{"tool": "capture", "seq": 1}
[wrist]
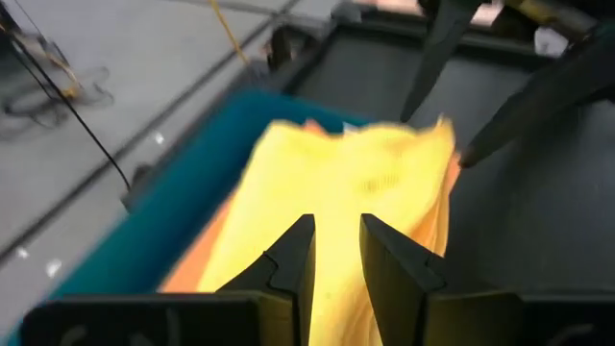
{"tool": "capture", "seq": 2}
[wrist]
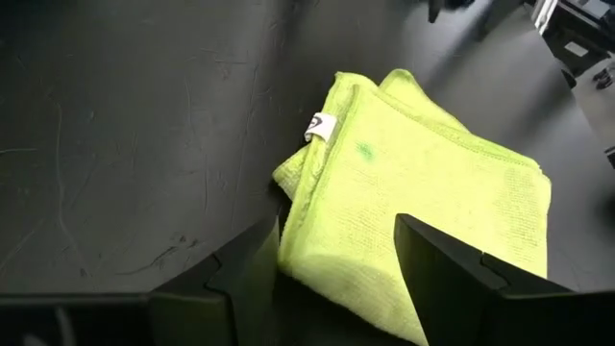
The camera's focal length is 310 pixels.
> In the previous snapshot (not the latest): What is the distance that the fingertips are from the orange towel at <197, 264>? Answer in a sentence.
The gap between the jaw tips and the orange towel at <197, 264> is about 150 millimeters.
